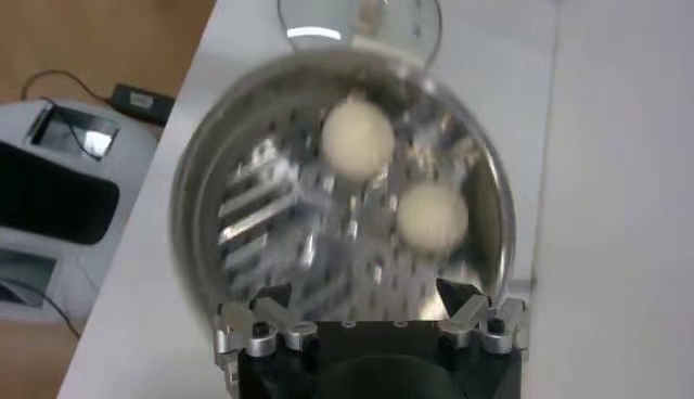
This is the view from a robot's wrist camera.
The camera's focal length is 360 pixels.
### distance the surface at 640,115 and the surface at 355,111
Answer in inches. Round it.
Roughly 14 inches.

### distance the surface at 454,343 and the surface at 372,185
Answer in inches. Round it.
Roughly 10 inches.

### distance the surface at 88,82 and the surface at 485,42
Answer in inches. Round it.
Roughly 51 inches.

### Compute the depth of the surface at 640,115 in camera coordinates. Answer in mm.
Roughly 440 millimeters.

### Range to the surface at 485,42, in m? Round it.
Roughly 0.62 meters.

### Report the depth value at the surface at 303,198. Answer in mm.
Roughly 365 millimeters.

